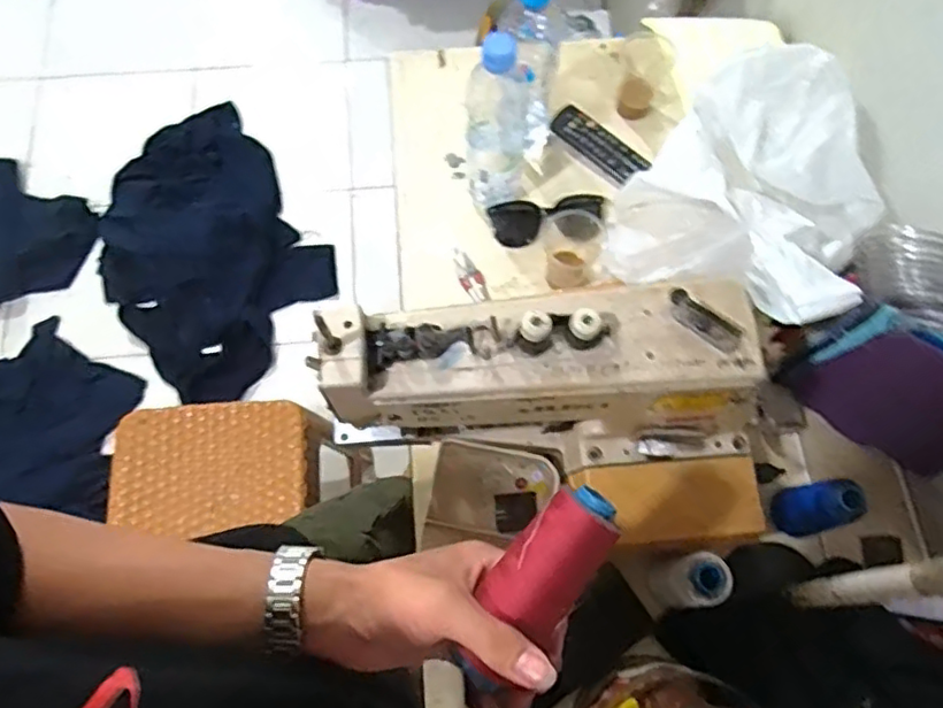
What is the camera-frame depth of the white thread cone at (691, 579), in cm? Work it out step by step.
Opposite edges: (648, 581), (734, 578)
Real span across the line of sight ≈ 8.0 cm
Span in the image = √((734 − 648)² + (581 − 578)²) = 86 px
Focal length ≈ 680 px
Distance = focal length × real span ÷ span in the image = 680 × 8.0 ÷ 86 = 63.3 cm
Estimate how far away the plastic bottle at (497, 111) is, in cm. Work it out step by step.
Opposite edges: (496, 31), (496, 204)
Real span across the line of sight ≈ 19.0 cm
Span in the image = 204 − 31 = 173 px
Distance = focal length × real span ÷ span in the image = 680 × 19.0 ÷ 173 = 74.7 cm
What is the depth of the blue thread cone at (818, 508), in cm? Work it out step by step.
Opposite edges: (769, 517), (866, 498)
Real span across the line of sight ≈ 9.5 cm
Span in the image = √((866 − 769)² + (517 − 498)²) = 99 px
Distance = focal length × real span ÷ span in the image = 680 × 9.5 ÷ 99 = 65.3 cm
